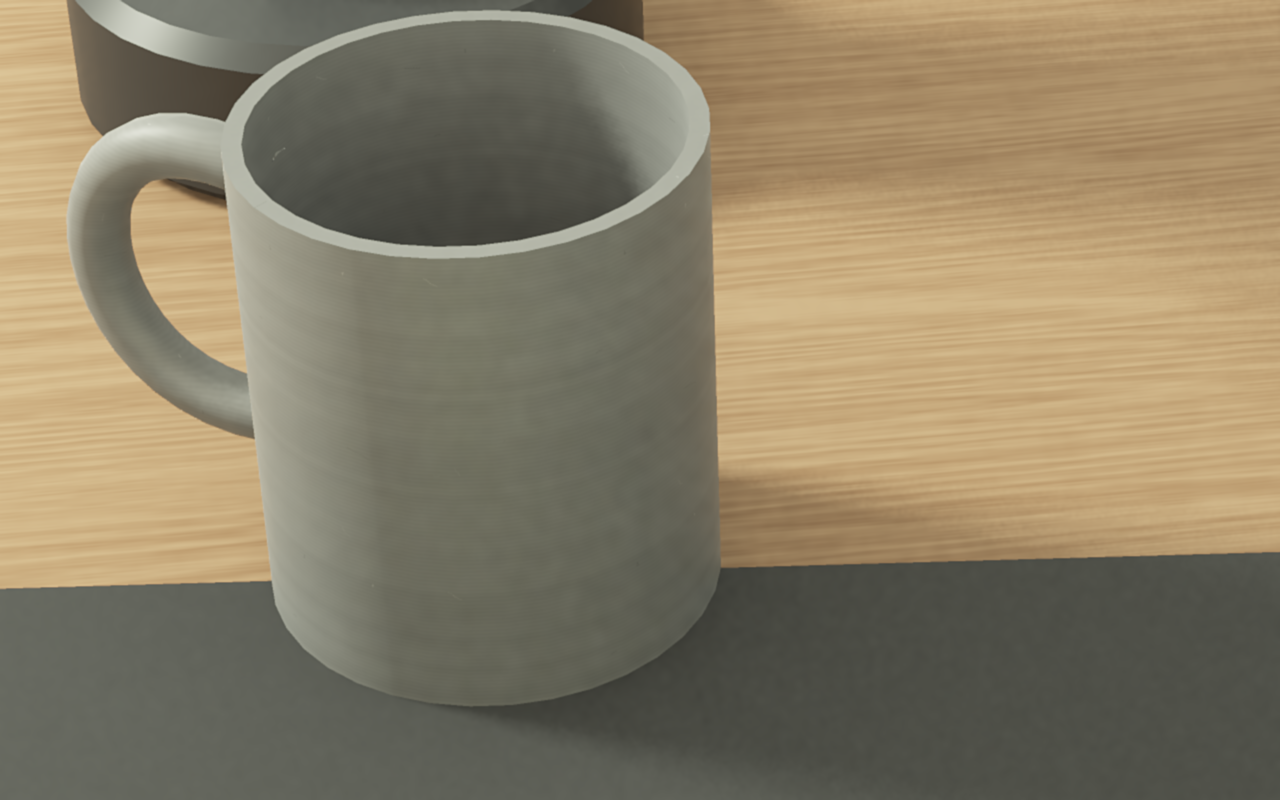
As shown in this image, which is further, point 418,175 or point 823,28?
point 823,28

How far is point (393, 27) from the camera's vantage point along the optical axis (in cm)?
52.7

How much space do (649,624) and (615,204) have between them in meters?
0.067

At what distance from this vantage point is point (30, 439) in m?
0.582

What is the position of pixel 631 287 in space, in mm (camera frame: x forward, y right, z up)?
(486, -1, 16)

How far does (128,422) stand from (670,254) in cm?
13.4

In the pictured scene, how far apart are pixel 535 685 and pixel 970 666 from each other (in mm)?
66

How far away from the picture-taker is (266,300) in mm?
493

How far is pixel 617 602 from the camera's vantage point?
1.685ft

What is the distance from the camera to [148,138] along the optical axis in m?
0.524

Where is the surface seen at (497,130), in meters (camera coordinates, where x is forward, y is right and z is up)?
(0.539, -0.022, 0.042)

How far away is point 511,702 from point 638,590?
2.5 cm

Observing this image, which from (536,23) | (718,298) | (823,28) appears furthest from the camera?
(823,28)

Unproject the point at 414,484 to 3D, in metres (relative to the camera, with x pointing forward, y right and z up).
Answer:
(0.495, -0.032, -0.012)

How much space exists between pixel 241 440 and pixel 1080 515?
0.141 metres

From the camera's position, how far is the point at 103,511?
0.564 metres

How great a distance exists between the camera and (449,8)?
0.629m

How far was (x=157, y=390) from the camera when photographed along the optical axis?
55.1cm

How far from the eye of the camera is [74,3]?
0.646 meters

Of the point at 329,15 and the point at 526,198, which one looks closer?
the point at 526,198

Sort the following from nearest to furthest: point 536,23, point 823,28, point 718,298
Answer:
point 536,23, point 718,298, point 823,28

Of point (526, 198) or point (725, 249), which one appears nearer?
point (526, 198)

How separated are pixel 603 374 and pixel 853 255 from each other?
0.458 feet
